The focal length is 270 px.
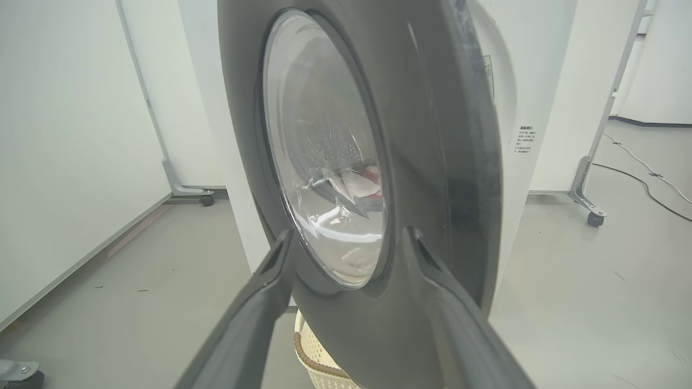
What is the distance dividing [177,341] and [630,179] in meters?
2.092

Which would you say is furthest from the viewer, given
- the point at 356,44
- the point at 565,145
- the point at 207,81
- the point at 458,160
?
the point at 565,145

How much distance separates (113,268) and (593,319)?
138.4cm

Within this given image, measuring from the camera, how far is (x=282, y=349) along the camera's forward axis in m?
0.589

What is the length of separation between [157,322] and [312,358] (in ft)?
1.482

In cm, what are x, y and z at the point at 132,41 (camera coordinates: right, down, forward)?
(-77.6, -60.1, 91.1)

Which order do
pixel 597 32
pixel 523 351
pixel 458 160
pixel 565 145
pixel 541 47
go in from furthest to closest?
1. pixel 565 145
2. pixel 597 32
3. pixel 523 351
4. pixel 541 47
5. pixel 458 160

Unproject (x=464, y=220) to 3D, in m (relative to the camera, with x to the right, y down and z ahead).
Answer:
(0.047, 0.005, 0.107)

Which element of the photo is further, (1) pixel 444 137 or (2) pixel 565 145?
(2) pixel 565 145

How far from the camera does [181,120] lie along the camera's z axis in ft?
3.463

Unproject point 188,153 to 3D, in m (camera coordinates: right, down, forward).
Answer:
(-0.683, -0.235, 1.130)

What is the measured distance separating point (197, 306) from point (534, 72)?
885 millimetres

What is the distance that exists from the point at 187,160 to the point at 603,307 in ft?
4.978

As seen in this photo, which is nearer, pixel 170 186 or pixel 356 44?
pixel 356 44

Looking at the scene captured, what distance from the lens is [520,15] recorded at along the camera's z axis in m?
0.354

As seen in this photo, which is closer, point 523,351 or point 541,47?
point 541,47

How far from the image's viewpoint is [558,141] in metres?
0.969

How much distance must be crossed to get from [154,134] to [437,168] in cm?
130.1

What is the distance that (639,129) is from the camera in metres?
2.207

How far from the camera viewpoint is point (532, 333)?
23.60 inches

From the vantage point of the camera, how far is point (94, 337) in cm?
61.1

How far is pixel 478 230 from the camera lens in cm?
10.6

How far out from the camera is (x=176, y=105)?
102.4 centimetres
